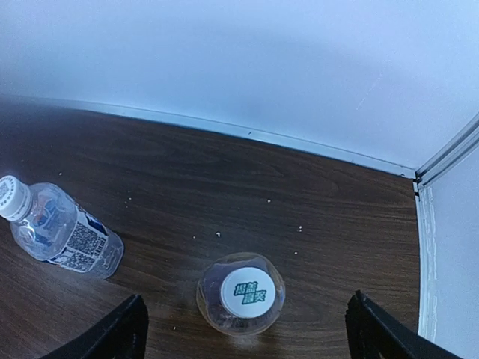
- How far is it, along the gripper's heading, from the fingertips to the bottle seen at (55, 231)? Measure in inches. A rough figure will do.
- approx. 3 inches
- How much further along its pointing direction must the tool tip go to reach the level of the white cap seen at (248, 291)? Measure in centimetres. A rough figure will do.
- approx. 3 centimetres
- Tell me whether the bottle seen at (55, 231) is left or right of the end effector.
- left
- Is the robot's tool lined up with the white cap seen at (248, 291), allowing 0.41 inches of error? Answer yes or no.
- no
